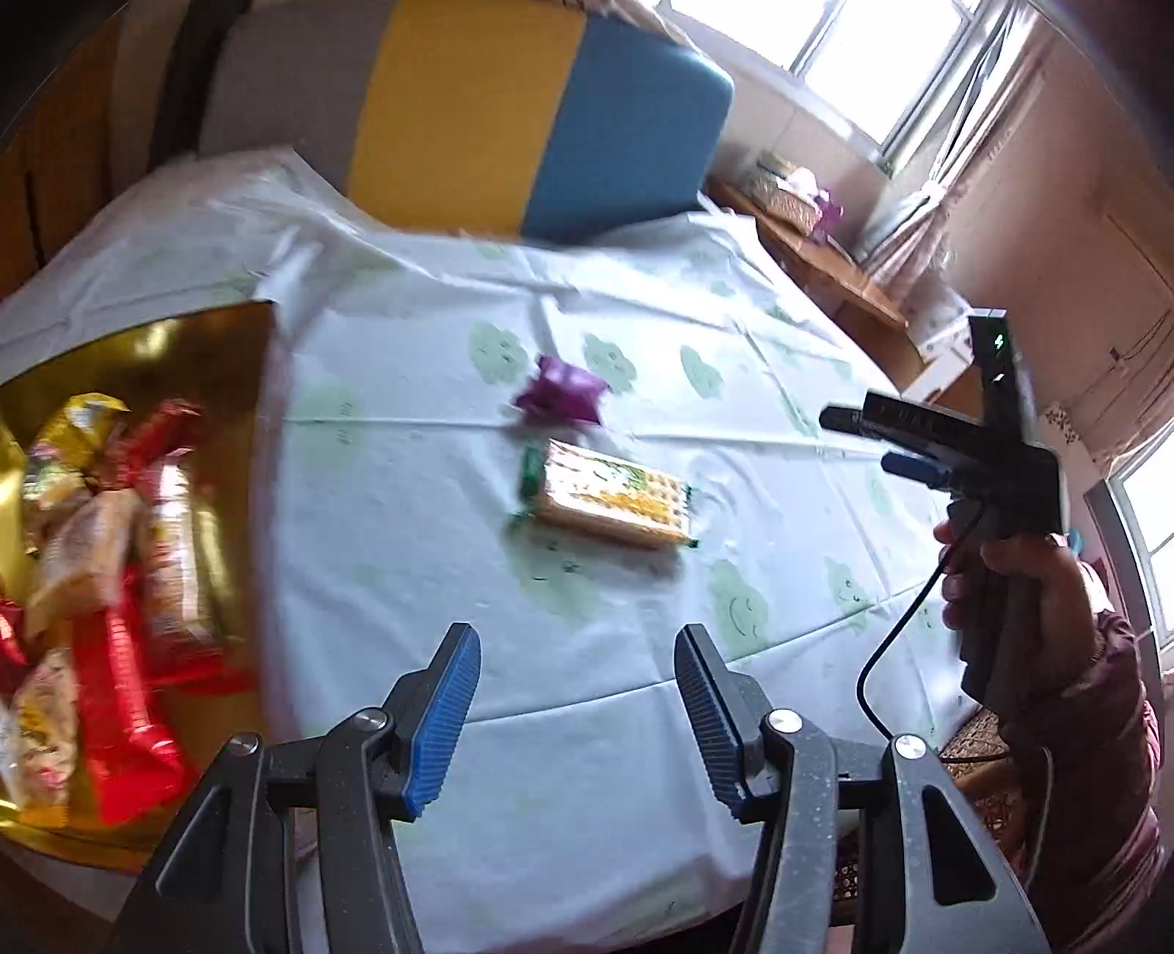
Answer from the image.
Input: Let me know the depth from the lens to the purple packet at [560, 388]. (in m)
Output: I'd estimate 0.271 m.
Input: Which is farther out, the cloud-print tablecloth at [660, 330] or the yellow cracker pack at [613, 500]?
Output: the cloud-print tablecloth
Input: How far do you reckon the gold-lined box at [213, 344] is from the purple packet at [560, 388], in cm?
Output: I get 22.4 cm.
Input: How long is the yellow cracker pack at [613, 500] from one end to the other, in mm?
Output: It measures roughly 103 mm.
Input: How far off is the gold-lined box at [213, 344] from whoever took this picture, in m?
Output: The depth is 0.191 m.
